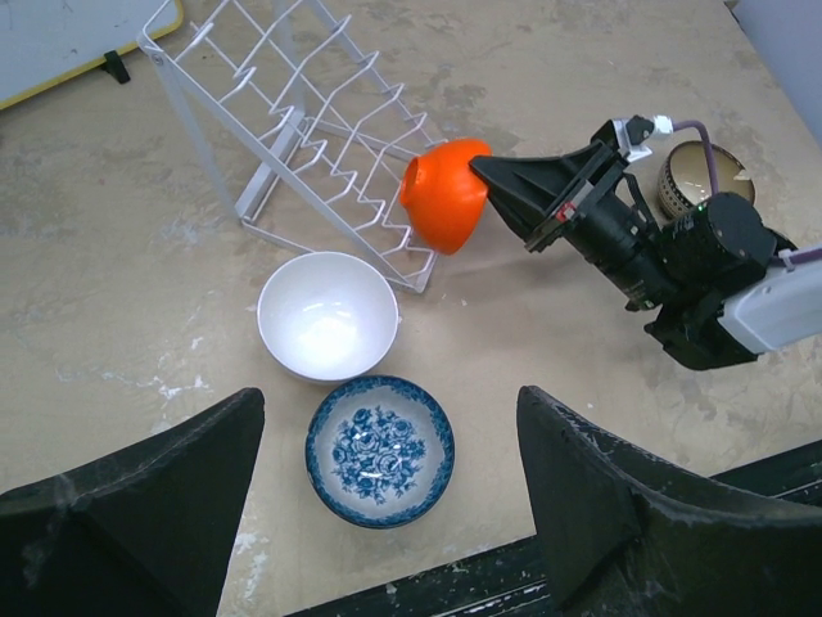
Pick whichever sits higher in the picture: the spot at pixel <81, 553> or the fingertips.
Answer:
the fingertips
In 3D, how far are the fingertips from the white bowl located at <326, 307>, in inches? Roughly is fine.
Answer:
13 in
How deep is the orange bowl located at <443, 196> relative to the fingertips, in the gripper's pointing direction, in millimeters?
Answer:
282 mm
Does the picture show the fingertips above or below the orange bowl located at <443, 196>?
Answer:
below
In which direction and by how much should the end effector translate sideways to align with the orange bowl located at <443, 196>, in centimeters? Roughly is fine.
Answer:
right 3 cm
